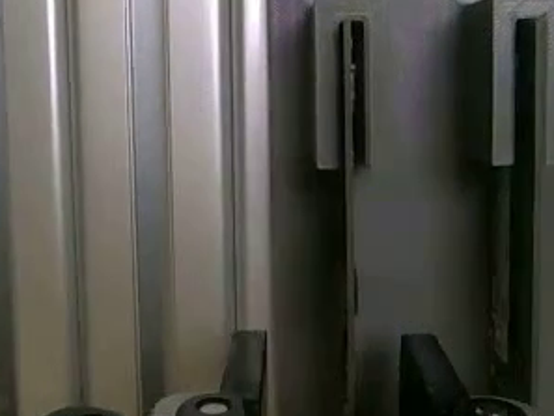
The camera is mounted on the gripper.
the thin ram @ (349, 256) z-depth:
157 mm
depth of the grey holder @ (424, 103):
171 mm
the spot at pixel (116, 299) distance from the thin ram @ (349, 256):
64 mm
the spot at pixel (528, 383) camera range:
155 mm
measured depth of the spot at pixel (204, 305):
185 mm
farther object (the spot at pixel (521, 13) | the spot at pixel (107, 392)):
The spot at pixel (107, 392)
the spot at pixel (383, 62) depth from viewpoint:
170 mm
